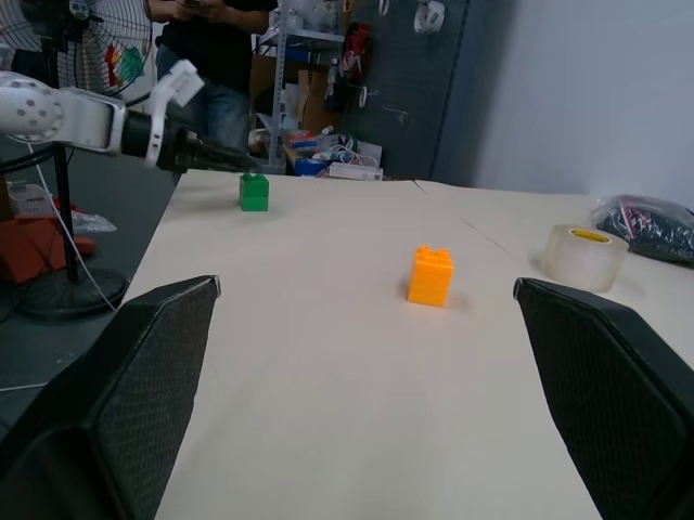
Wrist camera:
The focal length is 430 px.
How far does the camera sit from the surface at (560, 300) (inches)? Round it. 3 inches
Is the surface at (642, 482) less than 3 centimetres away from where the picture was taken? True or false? false
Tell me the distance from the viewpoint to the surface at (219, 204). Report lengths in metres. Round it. 0.54 metres
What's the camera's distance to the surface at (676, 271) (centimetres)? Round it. 52 centimetres
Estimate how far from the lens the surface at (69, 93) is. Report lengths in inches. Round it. 16 inches
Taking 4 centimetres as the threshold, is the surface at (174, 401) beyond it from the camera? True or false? true
